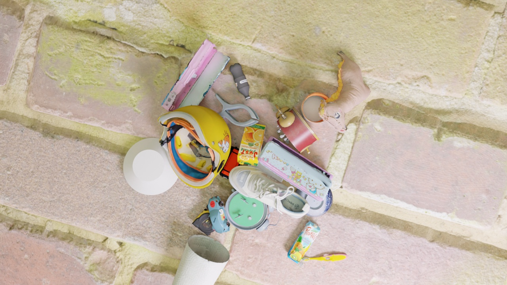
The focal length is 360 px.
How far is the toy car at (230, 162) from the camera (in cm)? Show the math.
Edges: (238, 148), (225, 178)
Physical size parallel to the image plane ≈ 9.6 cm
Size in pixels = √((238 − 225)² + (178 − 148)²) = 33 px
Distance from the camera = focal length × physical size / size in pixels = 360 × 9.6 / 33 = 104.7 cm
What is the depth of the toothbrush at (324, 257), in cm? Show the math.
Edges: (302, 260), (347, 256)
Physical size parallel to the image plane ≈ 13.2 cm
Size in pixels = √((347 − 302)² + (260 − 256)²) = 45 px
Distance from the camera = focal length × physical size / size in pixels = 360 × 13.2 / 45 = 105.6 cm
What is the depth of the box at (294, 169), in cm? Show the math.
Edges: (262, 149), (328, 190)
Physical size parallel to the image plane ≈ 21.8 cm
Size in pixels = √((328 − 262)² + (190 − 149)²) = 78 px
Distance from the camera = focal length × physical size / size in pixels = 360 × 21.8 / 78 = 100.6 cm
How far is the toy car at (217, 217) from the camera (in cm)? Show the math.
Edges: (212, 197), (223, 233)
Physical size parallel to the image plane ≈ 10.8 cm
Size in pixels = √((223 − 212)² + (233 − 197)²) = 38 px
Distance from the camera = focal length × physical size / size in pixels = 360 × 10.8 / 38 = 102.3 cm
